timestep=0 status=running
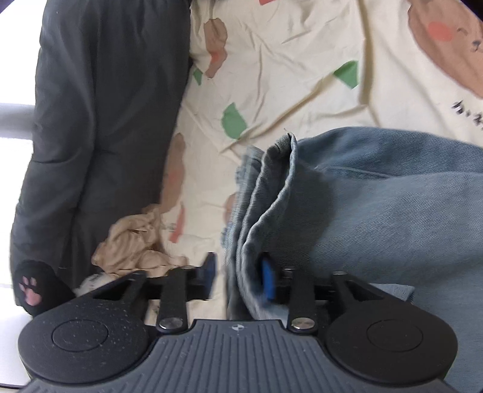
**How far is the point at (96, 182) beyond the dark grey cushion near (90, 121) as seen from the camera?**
Around 6.9 centimetres deeper.

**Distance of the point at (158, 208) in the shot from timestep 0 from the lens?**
Somewhere near 59.7 centimetres.

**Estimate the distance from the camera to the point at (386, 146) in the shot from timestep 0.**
About 19.1 centimetres from the camera.

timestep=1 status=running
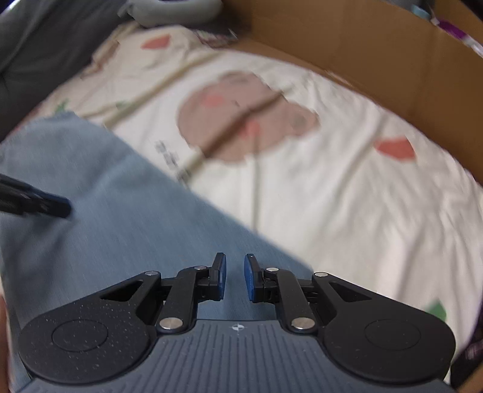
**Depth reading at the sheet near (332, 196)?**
Somewhere near 23.9 centimetres.

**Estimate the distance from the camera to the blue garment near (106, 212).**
That's 22.3 centimetres.

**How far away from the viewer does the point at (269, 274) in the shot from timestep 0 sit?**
It's roughly 9.4 centimetres from the lens.

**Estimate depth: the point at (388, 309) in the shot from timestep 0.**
About 5.5 centimetres from the camera.

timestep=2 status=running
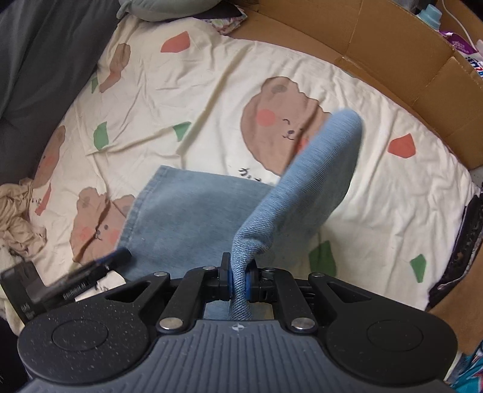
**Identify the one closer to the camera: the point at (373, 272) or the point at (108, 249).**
The point at (373, 272) is closer to the camera.

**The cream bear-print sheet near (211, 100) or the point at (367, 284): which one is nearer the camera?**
The point at (367, 284) is closer to the camera.

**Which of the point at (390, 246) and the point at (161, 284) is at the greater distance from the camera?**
Farther: the point at (390, 246)

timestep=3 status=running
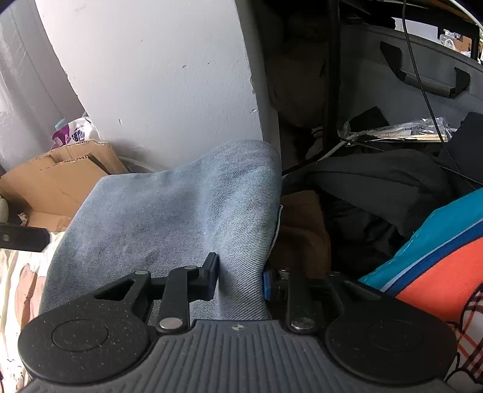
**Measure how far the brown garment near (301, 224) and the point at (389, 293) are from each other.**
They're about 13.5 centimetres apart.

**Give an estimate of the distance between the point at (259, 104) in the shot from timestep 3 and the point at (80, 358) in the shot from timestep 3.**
I get 27.8 centimetres.

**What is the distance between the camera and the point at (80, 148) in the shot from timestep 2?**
Its depth is about 46.9 centimetres.

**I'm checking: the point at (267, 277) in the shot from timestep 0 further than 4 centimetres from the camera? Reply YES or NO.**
YES.

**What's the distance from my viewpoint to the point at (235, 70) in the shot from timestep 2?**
The point at (235, 70) in the shot from timestep 2 sits about 44.8 centimetres away.

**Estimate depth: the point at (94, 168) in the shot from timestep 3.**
The point at (94, 168) in the shot from timestep 3 sits about 28.6 centimetres away.

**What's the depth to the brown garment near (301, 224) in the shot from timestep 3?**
It's about 23.3 centimetres away.

